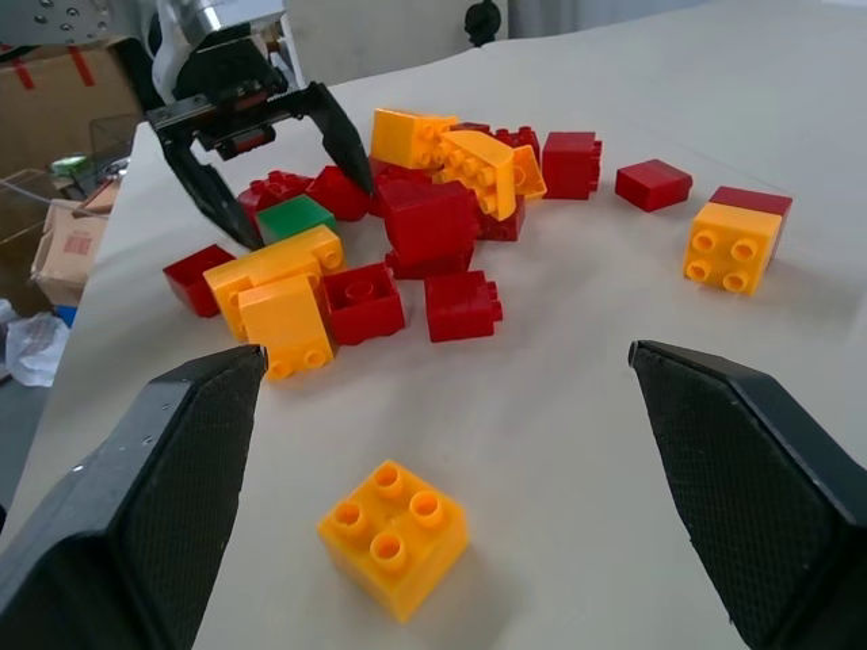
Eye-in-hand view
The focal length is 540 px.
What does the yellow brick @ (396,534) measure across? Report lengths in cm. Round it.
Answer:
about 3 cm
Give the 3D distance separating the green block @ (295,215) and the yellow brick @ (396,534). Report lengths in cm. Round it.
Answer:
about 19 cm
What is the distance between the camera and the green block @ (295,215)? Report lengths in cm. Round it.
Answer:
about 28 cm
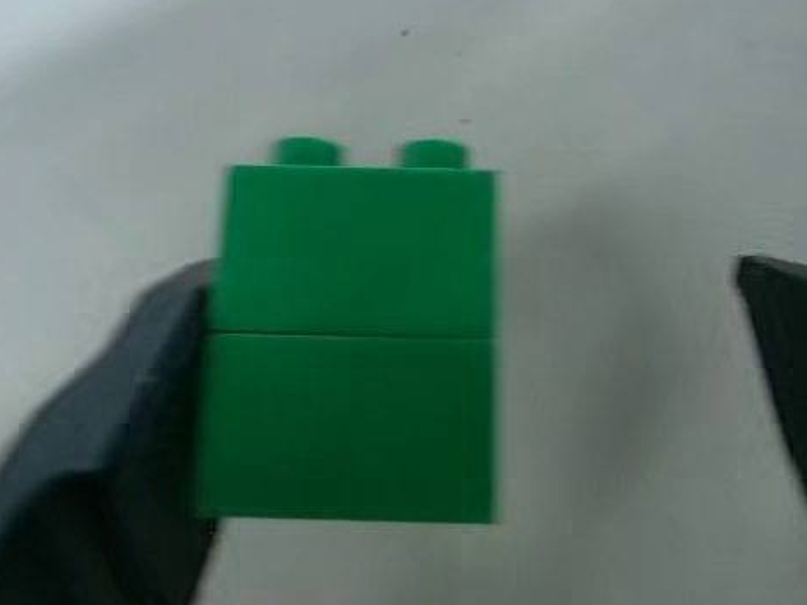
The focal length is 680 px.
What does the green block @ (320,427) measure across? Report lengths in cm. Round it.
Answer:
about 2 cm
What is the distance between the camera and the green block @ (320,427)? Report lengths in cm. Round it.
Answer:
about 7 cm
